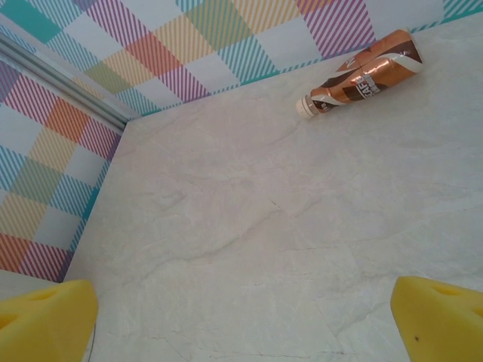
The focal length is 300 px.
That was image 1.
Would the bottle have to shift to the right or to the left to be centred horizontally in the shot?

left

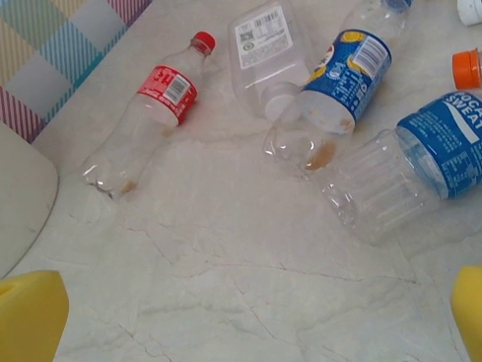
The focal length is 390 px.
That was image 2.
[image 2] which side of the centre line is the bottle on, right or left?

left

